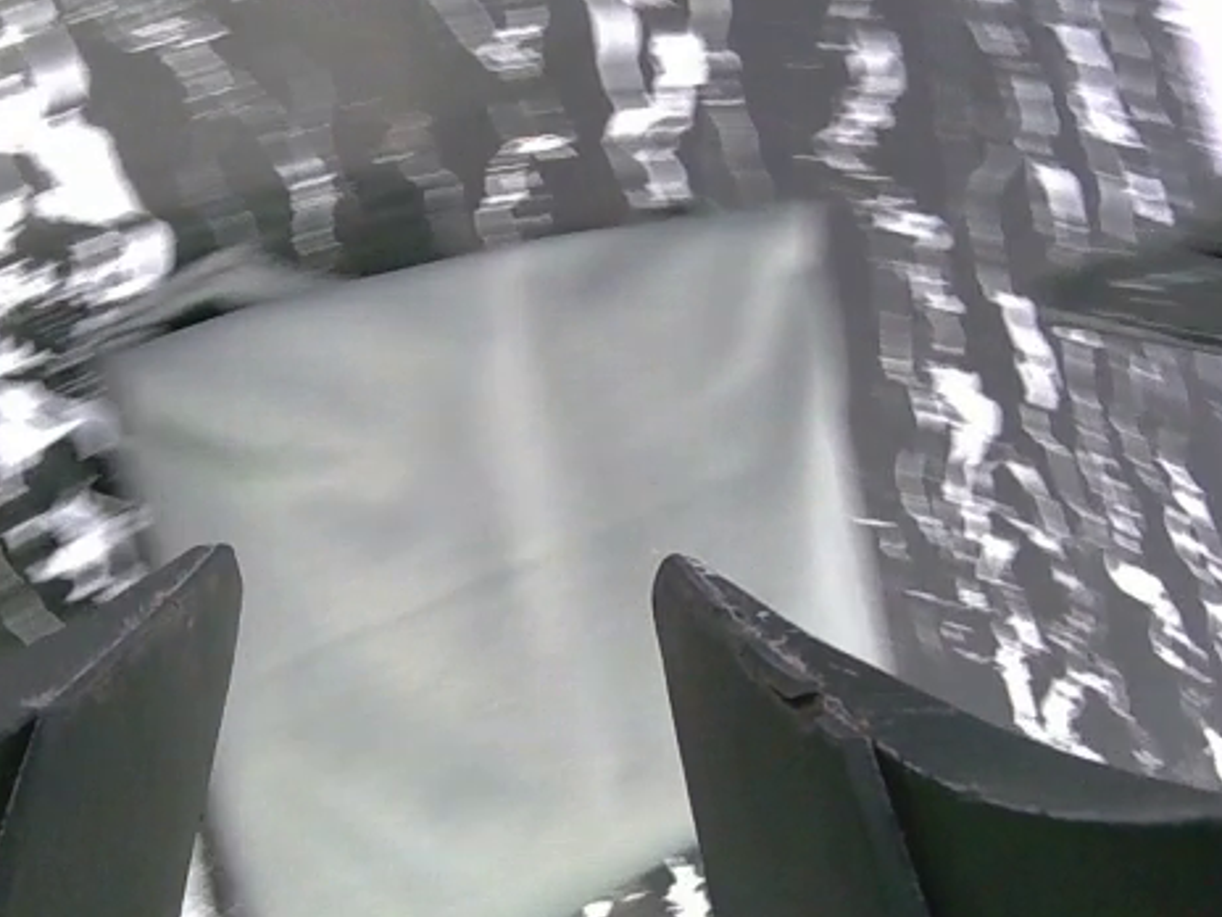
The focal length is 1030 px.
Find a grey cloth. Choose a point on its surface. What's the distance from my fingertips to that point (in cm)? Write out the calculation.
Where the fingertips would meet: pixel (446, 586), depth ≈ 14.9 cm
Grey cloth: pixel (451, 462), depth ≈ 29.1 cm
Ahead = object depth - fingertip depth = 29.1 - 14.9 = 14.2 cm
Right of the fingertips ≈ 0.0 cm
Down from the fingertips ≈ -1.6 cm
Straight-line distance = sqrt(ahead^2 + right^2 + down^2) = sqrt(14.2^2 + 0.0^2 + (-1.6)^2) = 14.3 cm
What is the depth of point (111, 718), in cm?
9.5
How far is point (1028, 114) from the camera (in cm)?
47.2
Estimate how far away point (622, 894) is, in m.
0.337
